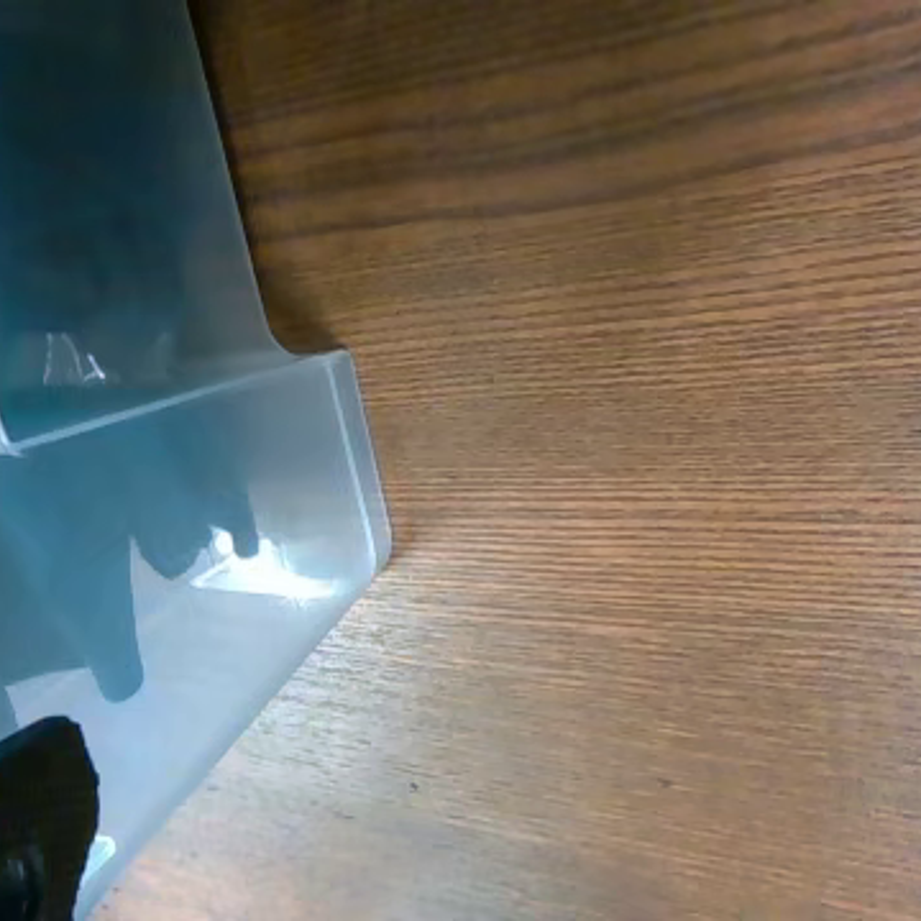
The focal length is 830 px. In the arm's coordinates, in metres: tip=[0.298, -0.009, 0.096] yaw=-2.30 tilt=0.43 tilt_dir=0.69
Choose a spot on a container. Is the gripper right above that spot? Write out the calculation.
Container: at (162, 487)
Where the gripper would land: (687, 458)
Offset right in the image ~ -0.104 m
Offset up in the image ~ -0.006 m
Image right, in the arm's axes = (cos(yaw), sin(yaw)) = (cos(-2.30), sin(-2.30)) = (-0.666, -0.746)
Image up, in the arm's axes = (-sin(yaw), cos(yaw)) = (0.746, -0.666)
Move = offset right * image right + offset up * image up = -0.104 * (-0.666, -0.746) + (-0.006) * (0.746, -0.666) = (0.065, 0.082) m
Goal = tip + move = (0.298, -0.009) + (0.065, 0.082) = (0.363, 0.073) m
Length of the move = sqrt(0.065**2 + 0.082**2) = 0.105 m
Lined up (within 0.02 m)? 0.105 >= 0.02, so no
